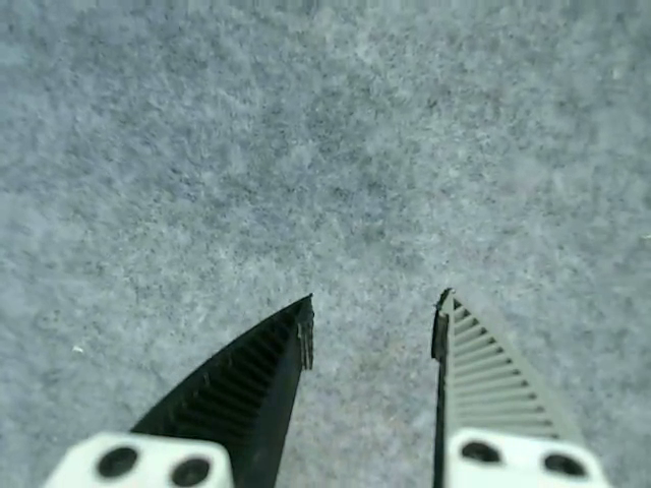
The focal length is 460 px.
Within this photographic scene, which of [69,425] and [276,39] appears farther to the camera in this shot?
[69,425]

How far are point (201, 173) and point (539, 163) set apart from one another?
0.323ft

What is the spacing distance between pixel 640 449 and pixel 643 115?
10.9 cm

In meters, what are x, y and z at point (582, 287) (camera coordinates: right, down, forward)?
(0.079, 0.014, 0.142)

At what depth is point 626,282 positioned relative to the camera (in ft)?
0.467

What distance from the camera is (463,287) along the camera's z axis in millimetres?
142

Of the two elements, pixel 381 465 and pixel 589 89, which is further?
pixel 381 465

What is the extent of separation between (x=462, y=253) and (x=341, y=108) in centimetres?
5.6

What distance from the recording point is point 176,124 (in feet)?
0.427

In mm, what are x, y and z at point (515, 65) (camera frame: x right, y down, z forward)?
(53, -49, 129)

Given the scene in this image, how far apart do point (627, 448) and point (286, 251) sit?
0.432 ft

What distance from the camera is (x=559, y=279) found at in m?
0.142

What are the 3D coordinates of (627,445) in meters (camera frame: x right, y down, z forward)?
(0.101, 0.068, 0.153)

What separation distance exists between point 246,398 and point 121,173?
7.7 centimetres

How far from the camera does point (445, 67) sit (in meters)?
0.129

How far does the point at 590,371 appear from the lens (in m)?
0.148

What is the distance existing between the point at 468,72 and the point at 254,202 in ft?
0.233

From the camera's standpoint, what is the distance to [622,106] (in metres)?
0.132

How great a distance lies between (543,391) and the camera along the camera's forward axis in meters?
0.089

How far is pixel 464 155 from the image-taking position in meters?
0.134
